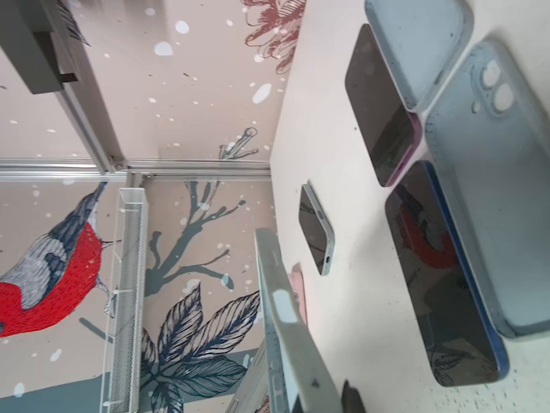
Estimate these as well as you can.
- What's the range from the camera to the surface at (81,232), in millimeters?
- I'd say 877 mm.
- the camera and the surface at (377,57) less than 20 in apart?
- yes
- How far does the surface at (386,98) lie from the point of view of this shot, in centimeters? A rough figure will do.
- Somewhere near 29 cm.
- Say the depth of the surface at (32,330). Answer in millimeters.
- It's about 786 mm away.
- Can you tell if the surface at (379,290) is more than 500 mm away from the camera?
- no
